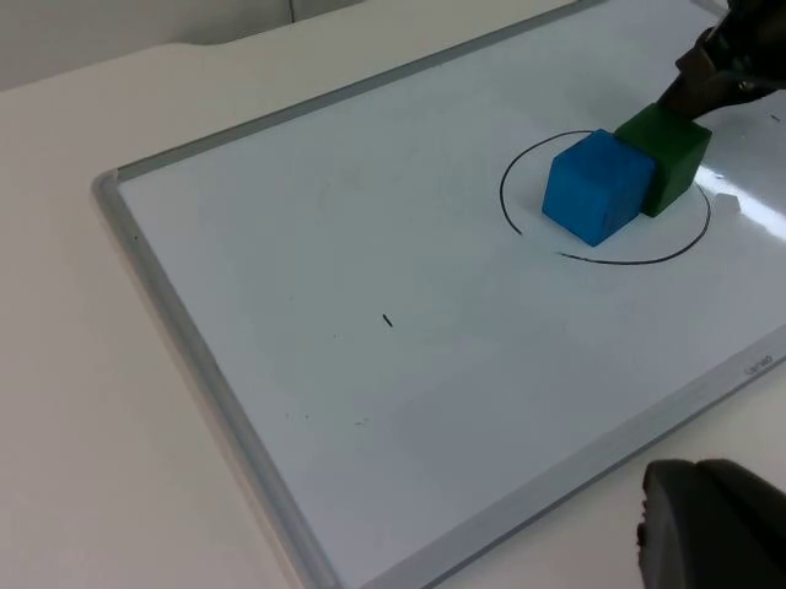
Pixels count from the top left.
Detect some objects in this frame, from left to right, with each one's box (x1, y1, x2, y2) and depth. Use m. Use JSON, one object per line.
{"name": "whiteboard", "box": [98, 0, 786, 589], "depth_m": 0.454}
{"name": "blue cube", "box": [543, 130, 656, 247], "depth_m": 0.488}

